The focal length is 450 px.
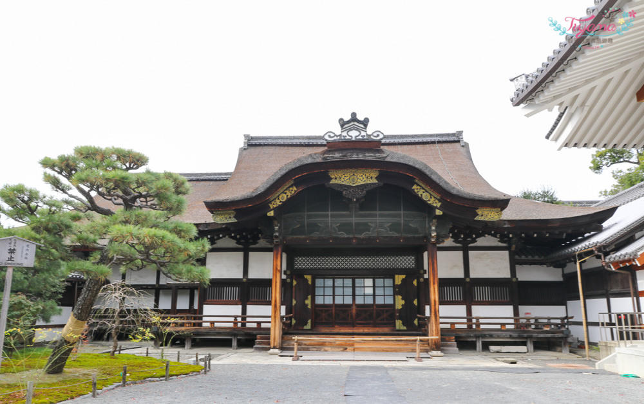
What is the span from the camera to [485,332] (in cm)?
1286

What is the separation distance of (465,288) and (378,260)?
2.76 meters

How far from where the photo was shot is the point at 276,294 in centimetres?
1216

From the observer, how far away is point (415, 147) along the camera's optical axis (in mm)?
19188

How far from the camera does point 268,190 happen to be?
465 inches

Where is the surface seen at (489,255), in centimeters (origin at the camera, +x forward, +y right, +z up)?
(1392, 516, -165)

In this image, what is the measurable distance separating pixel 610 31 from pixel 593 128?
189cm

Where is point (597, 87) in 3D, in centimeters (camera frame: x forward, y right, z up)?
(442, 270, 112)

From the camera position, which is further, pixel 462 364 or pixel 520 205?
pixel 520 205

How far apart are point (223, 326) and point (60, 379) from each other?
22.0 ft

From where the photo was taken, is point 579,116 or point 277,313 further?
point 277,313

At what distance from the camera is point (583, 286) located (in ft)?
43.5

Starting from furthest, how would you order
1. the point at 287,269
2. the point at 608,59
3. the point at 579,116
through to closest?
1. the point at 287,269
2. the point at 579,116
3. the point at 608,59

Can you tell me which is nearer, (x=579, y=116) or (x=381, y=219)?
(x=579, y=116)

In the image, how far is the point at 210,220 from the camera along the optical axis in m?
14.3

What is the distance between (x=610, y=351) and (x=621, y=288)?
214 centimetres

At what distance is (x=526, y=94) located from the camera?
15.0 ft

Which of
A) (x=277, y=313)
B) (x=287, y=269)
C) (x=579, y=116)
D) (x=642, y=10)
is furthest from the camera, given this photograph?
(x=287, y=269)

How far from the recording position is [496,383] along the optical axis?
7.86 metres

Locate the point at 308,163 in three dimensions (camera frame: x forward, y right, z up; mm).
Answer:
(11711, -358, 1009)

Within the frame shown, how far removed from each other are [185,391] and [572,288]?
11845 millimetres

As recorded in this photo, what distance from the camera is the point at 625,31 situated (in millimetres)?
3492

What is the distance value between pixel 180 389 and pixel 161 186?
3542mm
